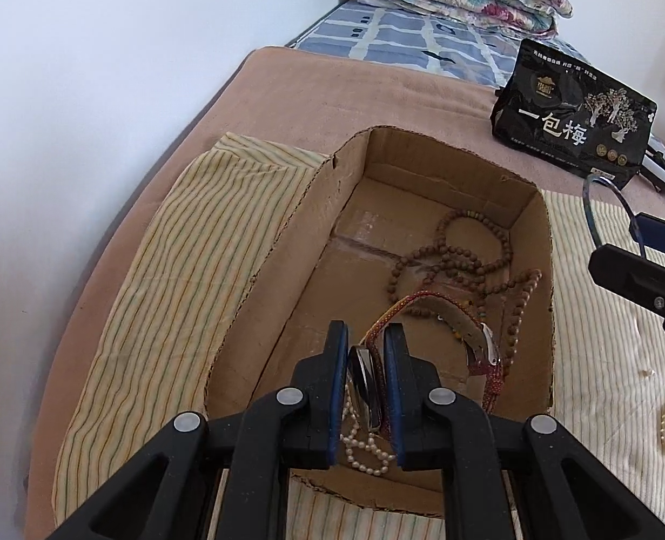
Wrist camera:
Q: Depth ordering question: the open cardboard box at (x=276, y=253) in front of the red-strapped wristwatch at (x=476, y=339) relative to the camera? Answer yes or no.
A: no
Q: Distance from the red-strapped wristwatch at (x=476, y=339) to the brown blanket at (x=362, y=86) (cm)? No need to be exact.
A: 43 centimetres
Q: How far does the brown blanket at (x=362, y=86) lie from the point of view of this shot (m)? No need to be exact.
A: 0.43 metres
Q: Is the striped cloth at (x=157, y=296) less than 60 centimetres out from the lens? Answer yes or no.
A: yes
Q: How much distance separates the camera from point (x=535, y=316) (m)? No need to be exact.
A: 0.19 metres
